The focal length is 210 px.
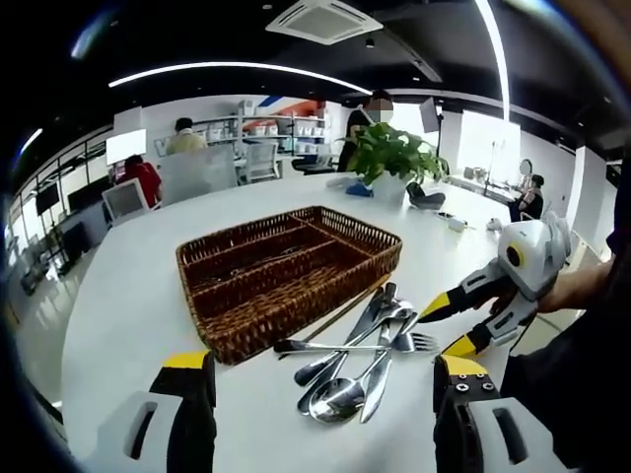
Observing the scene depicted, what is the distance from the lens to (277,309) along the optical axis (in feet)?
0.682

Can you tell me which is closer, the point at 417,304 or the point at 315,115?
the point at 417,304

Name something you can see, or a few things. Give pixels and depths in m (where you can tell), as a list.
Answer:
- white table (118, 305)
- brown wicker cutlery basket (237, 340): 0.183 m
- fork (345, 346): 0.228 m
- potted plant (394, 153): 0.617 m
- office chair (126, 200)

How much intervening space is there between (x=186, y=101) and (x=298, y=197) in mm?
4508

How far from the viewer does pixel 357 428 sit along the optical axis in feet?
0.464

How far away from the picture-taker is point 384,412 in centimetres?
15.5

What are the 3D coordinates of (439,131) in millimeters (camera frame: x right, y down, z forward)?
(1014, -1108, 1435)

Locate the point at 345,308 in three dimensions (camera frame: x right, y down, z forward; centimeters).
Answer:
(2.6, 7.6, 28.3)

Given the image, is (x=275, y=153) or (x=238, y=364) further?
(x=275, y=153)

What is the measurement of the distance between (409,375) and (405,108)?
17.273ft

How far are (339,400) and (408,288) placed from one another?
23.1 centimetres

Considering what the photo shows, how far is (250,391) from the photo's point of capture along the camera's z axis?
0.551ft

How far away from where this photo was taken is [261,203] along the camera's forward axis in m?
0.695

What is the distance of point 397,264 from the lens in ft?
1.235

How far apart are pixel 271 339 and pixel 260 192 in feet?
2.466

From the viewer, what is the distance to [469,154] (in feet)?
10.731

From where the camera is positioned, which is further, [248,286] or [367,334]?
[248,286]

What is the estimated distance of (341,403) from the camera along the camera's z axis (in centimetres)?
14.4
